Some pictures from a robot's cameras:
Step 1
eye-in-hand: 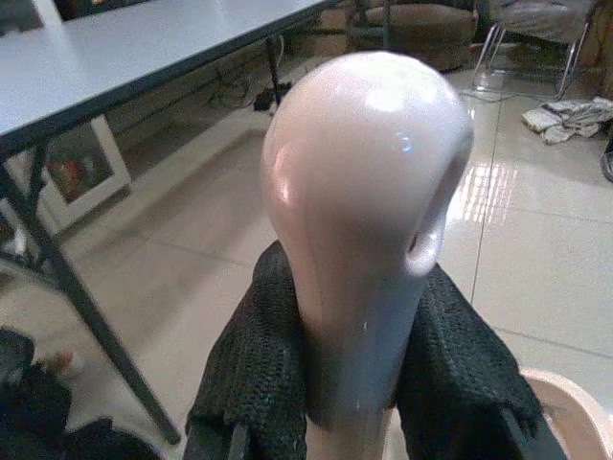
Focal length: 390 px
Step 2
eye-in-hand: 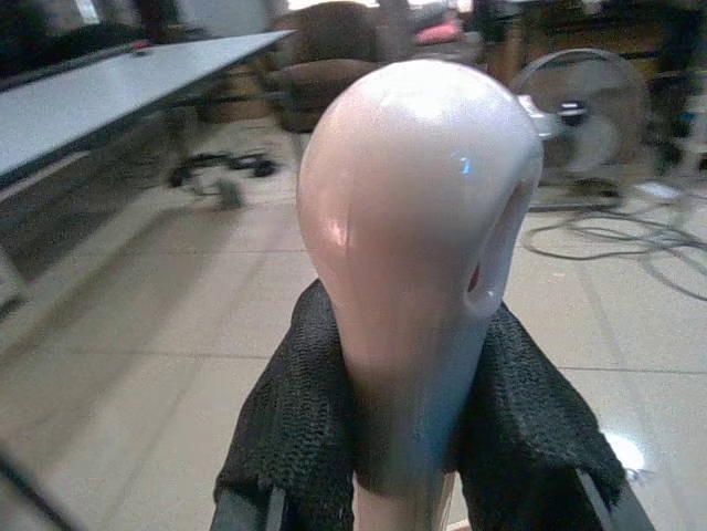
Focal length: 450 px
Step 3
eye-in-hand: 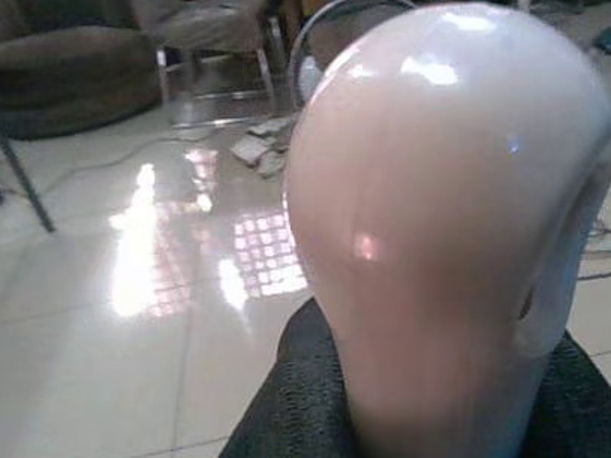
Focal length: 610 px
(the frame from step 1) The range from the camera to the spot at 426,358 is 6.6 centimeters.
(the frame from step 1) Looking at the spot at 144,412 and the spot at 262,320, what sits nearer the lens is the spot at 262,320.
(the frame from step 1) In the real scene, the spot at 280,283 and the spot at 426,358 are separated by 2.8 centimeters, point to point.
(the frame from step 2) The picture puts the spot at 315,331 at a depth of 7.2 centimeters.
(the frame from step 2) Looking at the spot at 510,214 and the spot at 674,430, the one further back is the spot at 674,430.
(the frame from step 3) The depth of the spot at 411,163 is 6.2 centimeters.
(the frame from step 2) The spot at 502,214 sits 6.1 centimeters from the camera.
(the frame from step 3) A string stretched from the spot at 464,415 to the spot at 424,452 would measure 0.7 centimeters.
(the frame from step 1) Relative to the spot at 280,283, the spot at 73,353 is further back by 83.1 centimeters.
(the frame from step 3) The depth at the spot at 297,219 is 6.3 centimeters.
